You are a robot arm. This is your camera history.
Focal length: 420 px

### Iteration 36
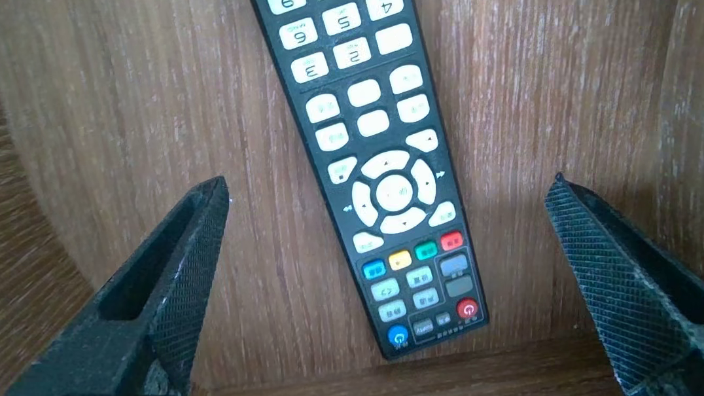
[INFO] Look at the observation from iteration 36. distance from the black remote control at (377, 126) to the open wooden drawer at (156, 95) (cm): 8.1
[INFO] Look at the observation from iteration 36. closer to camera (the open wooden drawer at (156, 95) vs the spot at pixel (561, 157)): open wooden drawer at (156, 95)

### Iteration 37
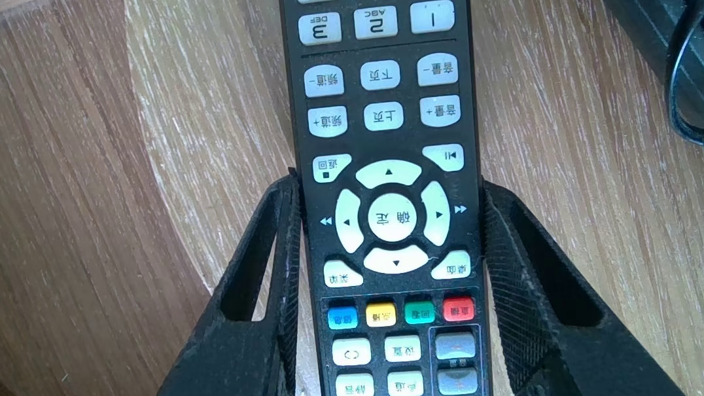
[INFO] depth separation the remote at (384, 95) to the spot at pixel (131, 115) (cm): 11.4
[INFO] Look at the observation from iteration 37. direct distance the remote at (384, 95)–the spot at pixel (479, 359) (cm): 7.6

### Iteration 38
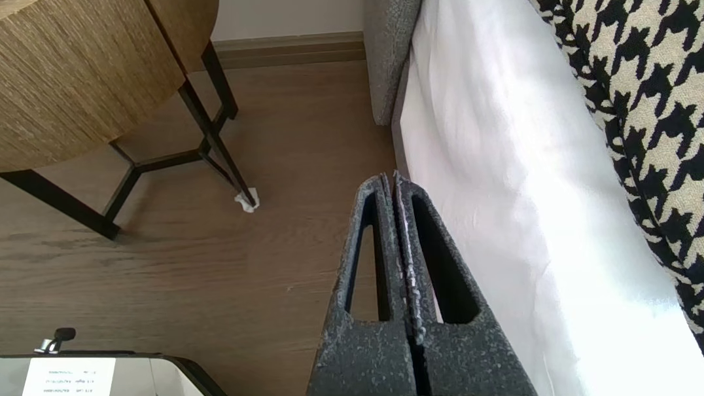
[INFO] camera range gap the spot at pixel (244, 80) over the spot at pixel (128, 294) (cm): 18.1
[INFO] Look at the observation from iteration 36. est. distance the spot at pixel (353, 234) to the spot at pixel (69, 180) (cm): 10.8
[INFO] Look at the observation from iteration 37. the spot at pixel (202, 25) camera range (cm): 13.6
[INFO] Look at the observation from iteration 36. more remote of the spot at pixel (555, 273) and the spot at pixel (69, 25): spot at pixel (555, 273)
